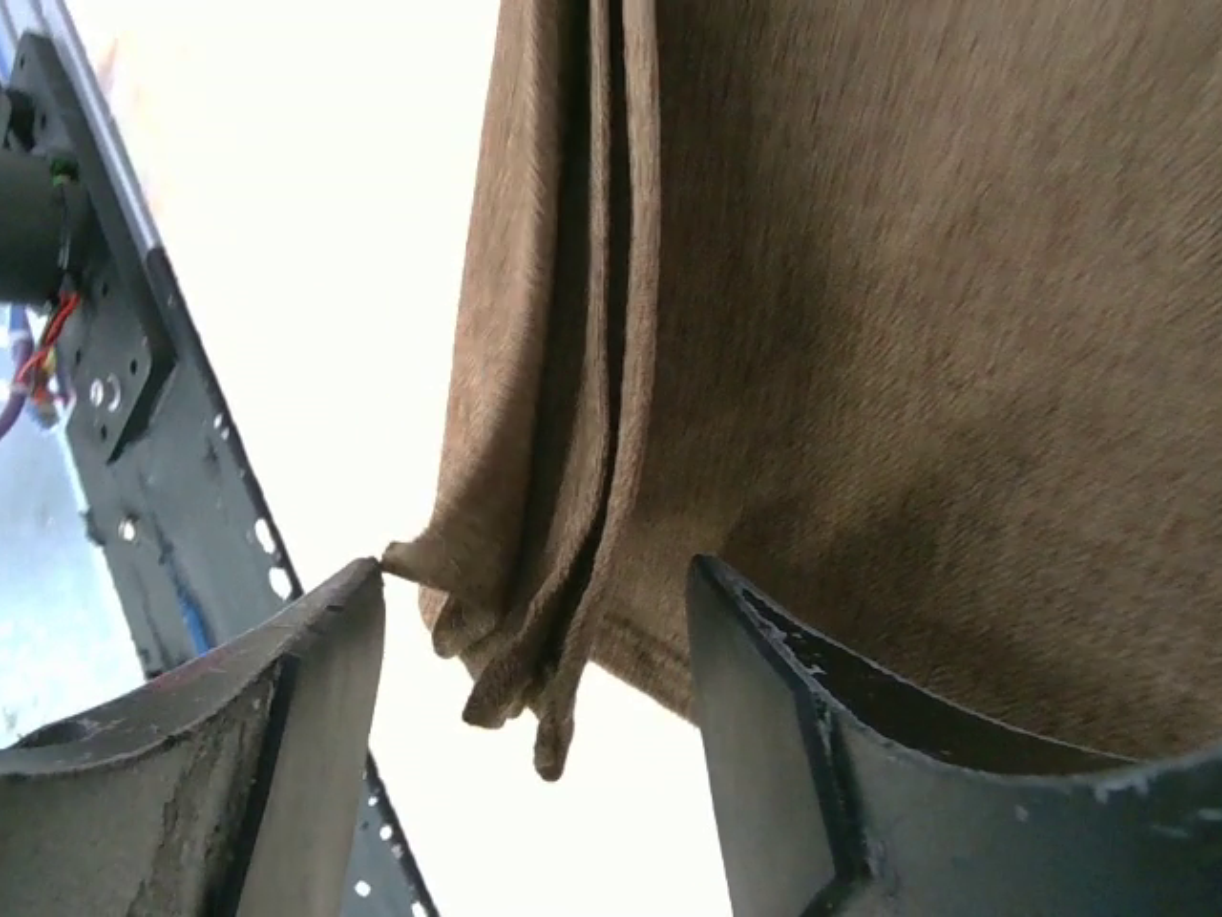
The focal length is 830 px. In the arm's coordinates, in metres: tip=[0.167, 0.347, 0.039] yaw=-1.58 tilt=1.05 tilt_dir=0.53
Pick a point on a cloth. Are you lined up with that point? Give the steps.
Cloth: pixel (913, 314)
Where the gripper would land if lowered vertically: (627, 562)
Error right in the image ≈ 0.057 m
Error up in the image ≈ 0.045 m
Image right, in the arm's axes = (cos(yaw), sin(yaw)) = (cos(-1.58), sin(-1.58)) = (-0.009, -1.000)
Image up, in the arm's axes = (-sin(yaw), cos(yaw)) = (1.000, -0.009)
Move = error right × image right + error up × image up = 0.057 × (-0.009, -1.000) + 0.045 × (1.000, -0.009) = (0.044, -0.057) m
Goal = tip + move = (0.167, 0.347) + (0.044, -0.057) = (0.211, 0.290) m
Distance to move = √(0.044² + (-0.057)²) = 0.072 m
Lined up (within 0.02 m)? 0.072 ≥ 0.02, so no
